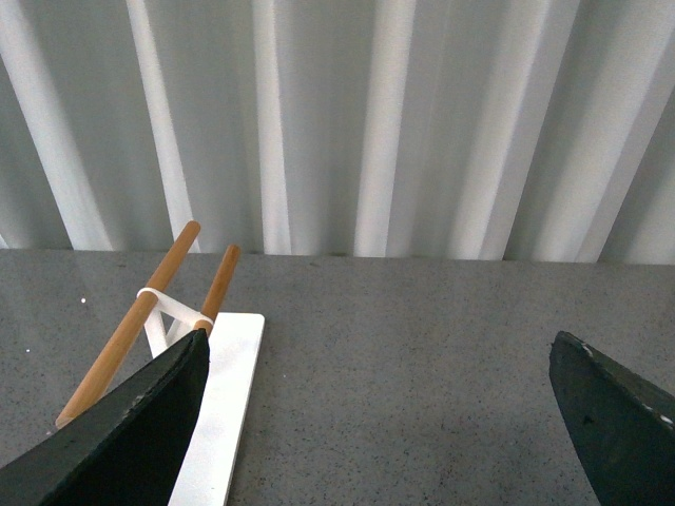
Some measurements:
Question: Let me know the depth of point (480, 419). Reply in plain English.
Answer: In this image, the depth of point (480, 419) is roughly 16.2 inches.

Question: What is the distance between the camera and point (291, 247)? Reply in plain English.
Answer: The distance between the lens and point (291, 247) is 25.7 inches.

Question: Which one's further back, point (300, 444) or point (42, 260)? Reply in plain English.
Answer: Ranking point (300, 444) and point (42, 260) by depth, the farther comes out as point (42, 260).

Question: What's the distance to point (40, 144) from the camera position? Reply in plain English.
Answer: Measured from the camera, point (40, 144) is 22.0 inches away.

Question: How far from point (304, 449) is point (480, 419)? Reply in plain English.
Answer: Point (304, 449) lies at a distance from point (480, 419) of about 6.9 inches.

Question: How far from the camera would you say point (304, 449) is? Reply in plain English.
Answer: The range from the camera to point (304, 449) is 14.7 inches.

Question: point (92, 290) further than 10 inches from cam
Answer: Yes

